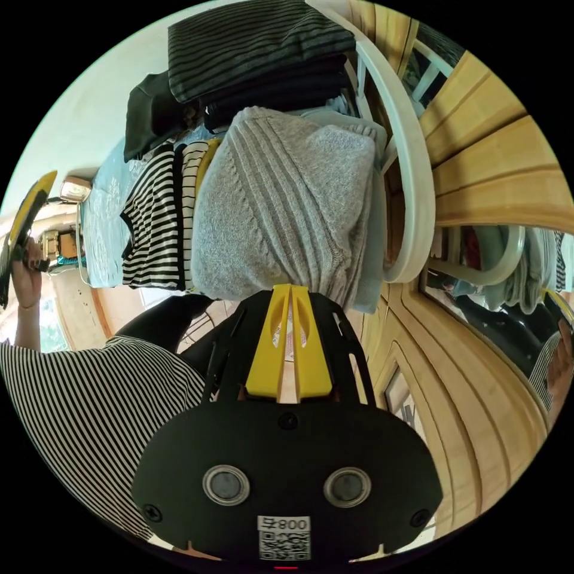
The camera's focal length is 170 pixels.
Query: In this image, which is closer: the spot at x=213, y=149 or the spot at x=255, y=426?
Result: spot at x=255, y=426
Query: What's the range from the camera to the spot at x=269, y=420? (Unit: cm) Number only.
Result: 4.4
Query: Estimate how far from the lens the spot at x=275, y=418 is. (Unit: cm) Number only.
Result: 4.5
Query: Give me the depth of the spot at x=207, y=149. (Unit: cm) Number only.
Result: 24.4
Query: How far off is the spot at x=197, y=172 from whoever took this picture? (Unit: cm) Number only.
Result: 24.6
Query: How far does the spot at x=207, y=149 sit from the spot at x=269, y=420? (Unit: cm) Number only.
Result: 41.9
